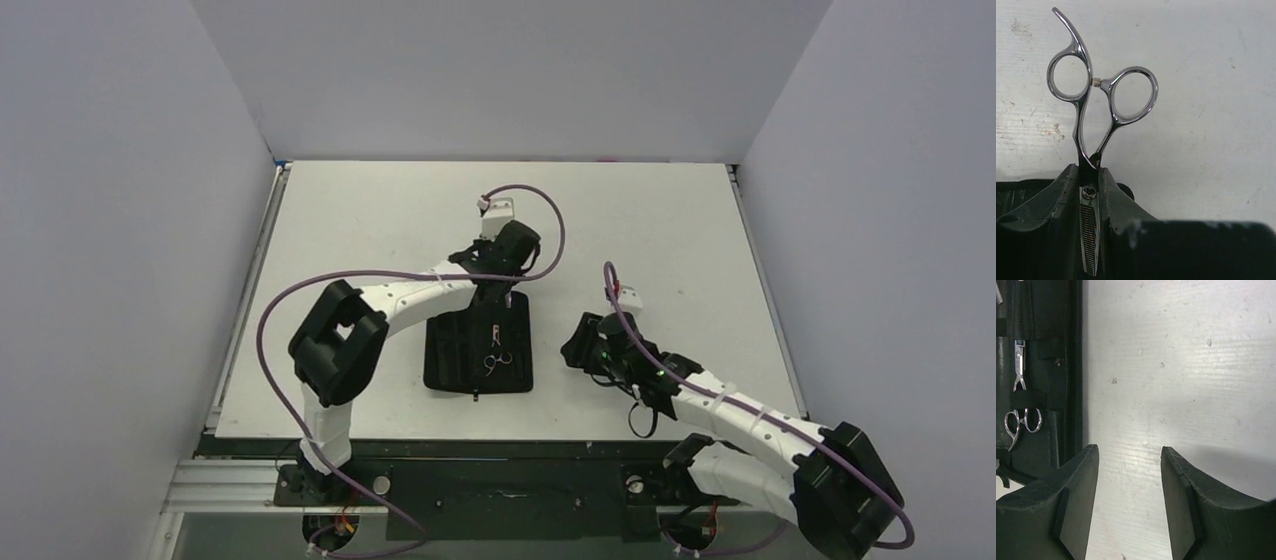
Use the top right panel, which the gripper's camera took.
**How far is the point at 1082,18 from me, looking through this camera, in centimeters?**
The depth is 22.7 cm.

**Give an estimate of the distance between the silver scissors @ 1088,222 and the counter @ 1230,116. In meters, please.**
Around 0.183 m, point to point.

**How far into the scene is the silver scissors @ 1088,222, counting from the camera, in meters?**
I'd say 0.147 m.

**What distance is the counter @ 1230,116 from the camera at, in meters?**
0.266 m from the camera.

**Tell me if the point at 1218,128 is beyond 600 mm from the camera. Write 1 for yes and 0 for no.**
0

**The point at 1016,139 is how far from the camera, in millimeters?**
It's 209 mm away.

